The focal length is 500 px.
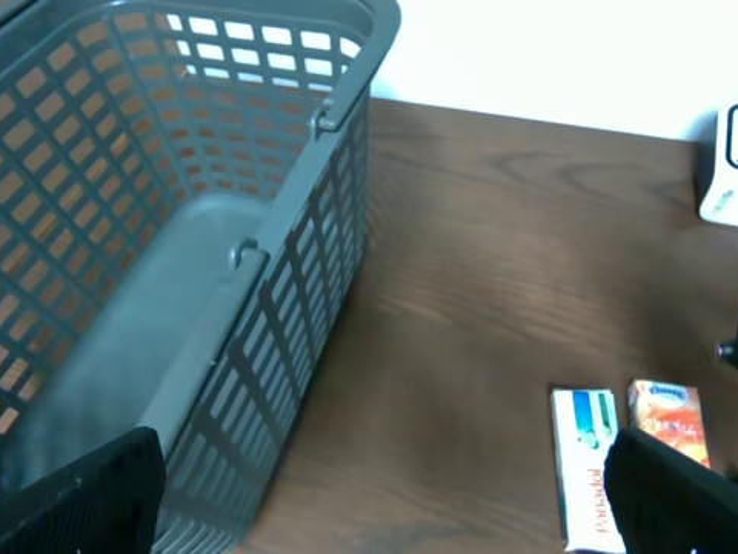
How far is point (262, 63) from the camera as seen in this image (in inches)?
17.22

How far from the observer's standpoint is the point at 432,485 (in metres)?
0.423

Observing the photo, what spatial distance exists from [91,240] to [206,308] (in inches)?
13.22

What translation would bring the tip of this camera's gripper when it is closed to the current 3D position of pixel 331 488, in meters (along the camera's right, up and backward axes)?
(-0.034, -0.148, -0.333)

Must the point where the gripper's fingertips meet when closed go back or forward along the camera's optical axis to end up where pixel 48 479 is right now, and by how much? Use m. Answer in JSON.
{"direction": "back", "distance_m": 0.022}

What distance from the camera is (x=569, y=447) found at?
0.409 m

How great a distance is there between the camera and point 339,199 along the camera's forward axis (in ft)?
1.193

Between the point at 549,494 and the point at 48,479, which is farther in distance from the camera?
the point at 549,494

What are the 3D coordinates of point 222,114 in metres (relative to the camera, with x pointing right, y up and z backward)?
(-0.145, 0.161, -0.497)

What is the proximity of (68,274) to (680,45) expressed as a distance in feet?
2.267

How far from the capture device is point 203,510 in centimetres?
27.8

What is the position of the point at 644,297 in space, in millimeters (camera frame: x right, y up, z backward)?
(288, -22, -510)

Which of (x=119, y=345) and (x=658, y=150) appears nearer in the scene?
(x=119, y=345)

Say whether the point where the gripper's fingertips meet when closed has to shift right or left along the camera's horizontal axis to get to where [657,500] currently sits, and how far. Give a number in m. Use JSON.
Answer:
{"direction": "right", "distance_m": 0.044}

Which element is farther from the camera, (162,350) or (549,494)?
(162,350)

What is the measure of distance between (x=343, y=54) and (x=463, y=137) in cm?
31.3

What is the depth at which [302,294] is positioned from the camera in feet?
1.118

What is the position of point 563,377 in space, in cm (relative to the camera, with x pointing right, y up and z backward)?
(18.5, -9.6, -46.8)

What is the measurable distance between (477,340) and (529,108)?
14.30 inches

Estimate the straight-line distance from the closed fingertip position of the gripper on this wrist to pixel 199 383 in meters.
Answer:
0.117

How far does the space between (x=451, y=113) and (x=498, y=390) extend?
1.361 feet

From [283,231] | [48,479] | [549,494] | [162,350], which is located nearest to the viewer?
[48,479]

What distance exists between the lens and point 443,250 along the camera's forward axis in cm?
56.6

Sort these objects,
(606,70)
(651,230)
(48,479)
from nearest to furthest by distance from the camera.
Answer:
(48,479) → (651,230) → (606,70)

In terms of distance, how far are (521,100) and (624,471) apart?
667mm

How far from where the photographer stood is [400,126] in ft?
2.282

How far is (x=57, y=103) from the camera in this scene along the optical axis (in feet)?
1.370
